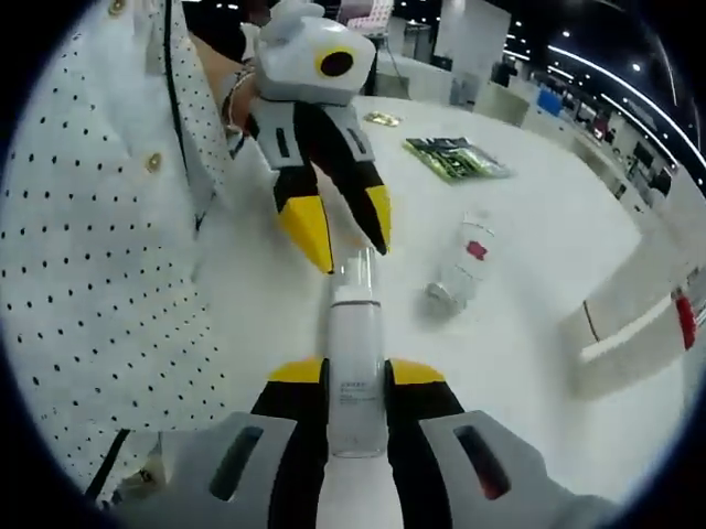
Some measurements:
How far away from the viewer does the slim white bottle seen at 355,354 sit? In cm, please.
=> around 10.9 cm
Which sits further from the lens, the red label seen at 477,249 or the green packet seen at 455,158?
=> the green packet
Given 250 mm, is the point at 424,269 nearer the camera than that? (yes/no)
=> yes
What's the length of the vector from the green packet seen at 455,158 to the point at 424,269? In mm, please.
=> around 216 mm
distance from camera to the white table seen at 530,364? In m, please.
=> around 0.133 m
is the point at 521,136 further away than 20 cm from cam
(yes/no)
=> yes
